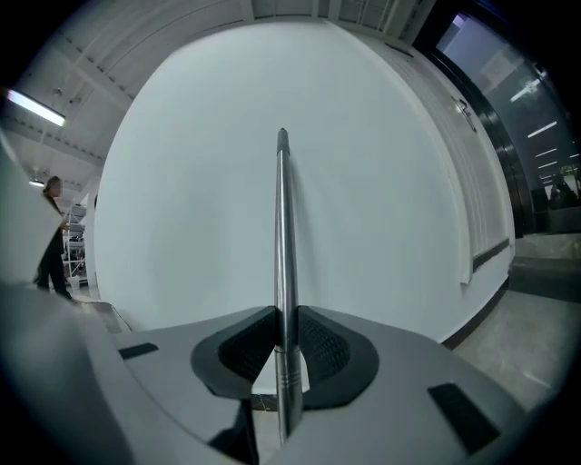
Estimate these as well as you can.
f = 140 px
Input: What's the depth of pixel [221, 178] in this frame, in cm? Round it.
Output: 30 centimetres
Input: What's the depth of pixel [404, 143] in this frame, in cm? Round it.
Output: 31 centimetres
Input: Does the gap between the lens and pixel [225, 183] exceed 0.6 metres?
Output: no
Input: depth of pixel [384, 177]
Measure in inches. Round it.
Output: 12 inches
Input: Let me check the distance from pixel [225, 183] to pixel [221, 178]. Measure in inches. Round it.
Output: 1 inch
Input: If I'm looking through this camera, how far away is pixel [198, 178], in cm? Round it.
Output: 31 centimetres
